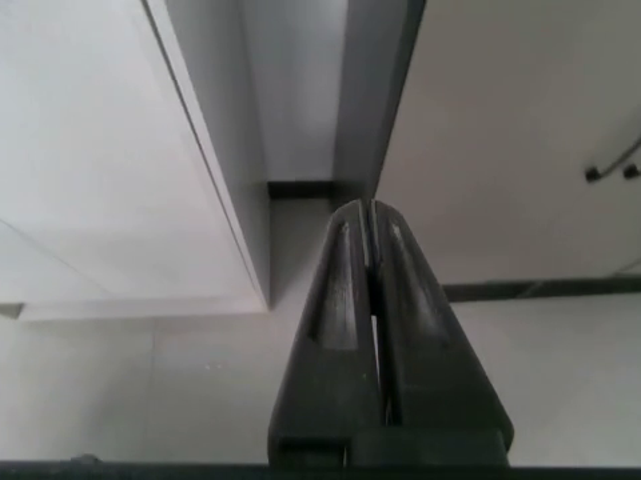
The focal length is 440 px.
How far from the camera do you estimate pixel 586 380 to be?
0.994 m

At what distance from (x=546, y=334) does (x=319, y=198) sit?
2.112ft

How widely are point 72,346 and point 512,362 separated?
39.03 inches

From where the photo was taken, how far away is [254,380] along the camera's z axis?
95.2 centimetres

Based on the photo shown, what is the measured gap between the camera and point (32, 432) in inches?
35.77

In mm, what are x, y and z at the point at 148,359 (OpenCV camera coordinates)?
(-376, 262, 961)

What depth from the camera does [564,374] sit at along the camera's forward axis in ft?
3.273

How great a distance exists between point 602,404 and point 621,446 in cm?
9.6

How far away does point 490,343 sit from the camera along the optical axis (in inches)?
39.82

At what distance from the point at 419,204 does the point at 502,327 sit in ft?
2.075

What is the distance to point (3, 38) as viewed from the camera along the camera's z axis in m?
0.291

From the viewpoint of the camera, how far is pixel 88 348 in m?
0.960

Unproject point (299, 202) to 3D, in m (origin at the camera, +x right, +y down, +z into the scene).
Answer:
(-0.053, -0.096, 1.093)

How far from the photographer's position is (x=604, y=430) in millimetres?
970

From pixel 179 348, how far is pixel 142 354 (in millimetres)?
80

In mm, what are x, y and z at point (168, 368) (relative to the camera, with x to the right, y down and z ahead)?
(-331, 281, 956)

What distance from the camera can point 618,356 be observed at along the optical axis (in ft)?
3.330

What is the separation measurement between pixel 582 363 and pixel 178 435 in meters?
0.932
